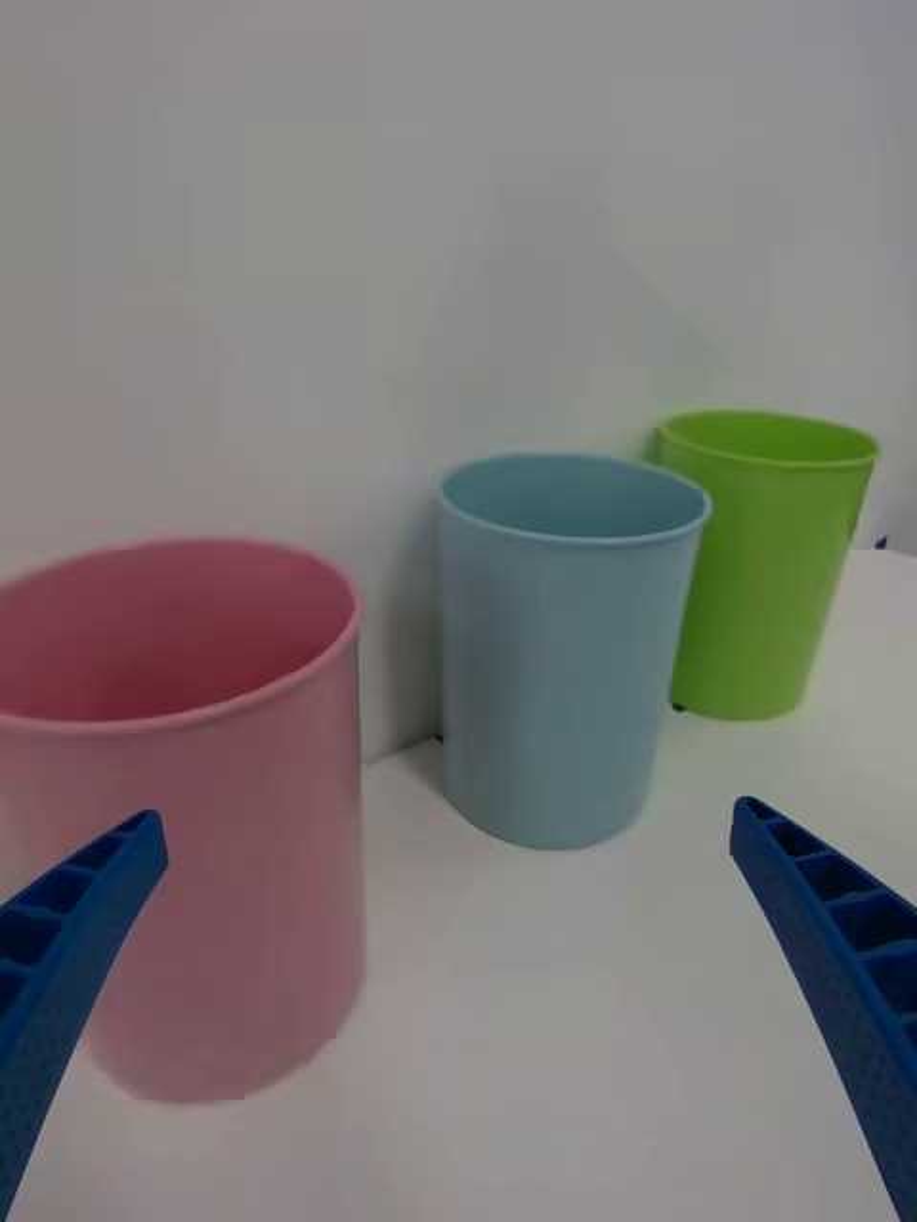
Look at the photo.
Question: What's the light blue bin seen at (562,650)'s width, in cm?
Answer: 14.5 cm

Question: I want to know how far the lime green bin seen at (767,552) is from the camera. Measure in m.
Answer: 0.555 m

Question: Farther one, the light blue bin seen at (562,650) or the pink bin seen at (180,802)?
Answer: The light blue bin

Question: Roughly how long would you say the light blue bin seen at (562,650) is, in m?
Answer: 0.267 m

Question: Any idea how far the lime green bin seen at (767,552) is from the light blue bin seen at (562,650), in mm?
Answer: 227 mm

